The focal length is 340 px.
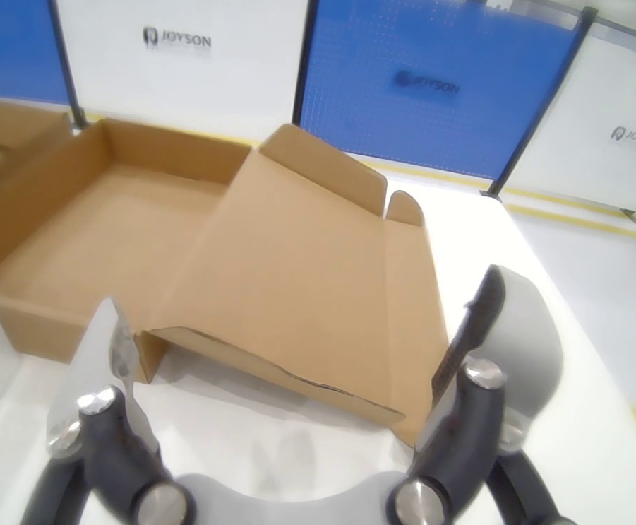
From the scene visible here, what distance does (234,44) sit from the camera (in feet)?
6.64

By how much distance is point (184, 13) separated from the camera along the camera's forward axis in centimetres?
192.7

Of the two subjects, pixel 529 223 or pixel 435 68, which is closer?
pixel 435 68

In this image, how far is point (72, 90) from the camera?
7.201ft

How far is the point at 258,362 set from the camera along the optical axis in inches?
8.93

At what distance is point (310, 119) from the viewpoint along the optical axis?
2.30m

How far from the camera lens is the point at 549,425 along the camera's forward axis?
305mm

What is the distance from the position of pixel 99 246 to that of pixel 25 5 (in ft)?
8.63

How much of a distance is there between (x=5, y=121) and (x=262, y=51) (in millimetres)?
1927

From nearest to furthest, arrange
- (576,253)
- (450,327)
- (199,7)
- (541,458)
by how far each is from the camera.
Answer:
(541,458)
(450,327)
(199,7)
(576,253)

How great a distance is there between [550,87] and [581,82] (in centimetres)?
19.4

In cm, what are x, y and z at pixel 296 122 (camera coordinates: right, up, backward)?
(-15.1, 93.2, -230.8)

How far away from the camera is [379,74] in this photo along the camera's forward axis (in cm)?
211.8

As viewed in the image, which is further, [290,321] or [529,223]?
[529,223]

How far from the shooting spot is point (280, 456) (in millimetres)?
245

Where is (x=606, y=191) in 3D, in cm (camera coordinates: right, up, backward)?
(227.9, 56.7, -271.3)

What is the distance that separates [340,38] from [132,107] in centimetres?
144.6

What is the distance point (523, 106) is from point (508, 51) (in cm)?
37.6

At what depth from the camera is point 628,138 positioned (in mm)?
2408

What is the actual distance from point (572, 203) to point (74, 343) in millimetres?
3448

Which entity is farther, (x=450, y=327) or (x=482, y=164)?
(x=482, y=164)

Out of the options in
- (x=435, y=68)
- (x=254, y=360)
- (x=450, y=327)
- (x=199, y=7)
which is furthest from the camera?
(x=435, y=68)

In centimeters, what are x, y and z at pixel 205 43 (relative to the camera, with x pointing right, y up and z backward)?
(-67.3, 130.3, -202.1)
